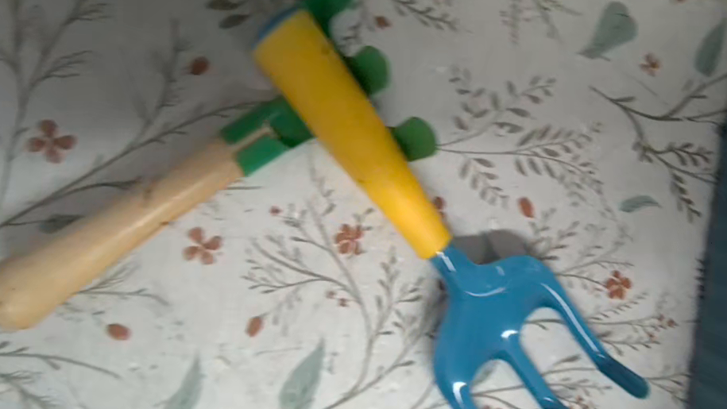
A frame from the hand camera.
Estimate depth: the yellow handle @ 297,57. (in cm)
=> 19.3 centimeters.
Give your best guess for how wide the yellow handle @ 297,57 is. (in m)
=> 0.022 meters.
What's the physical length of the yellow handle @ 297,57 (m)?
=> 0.102 meters.
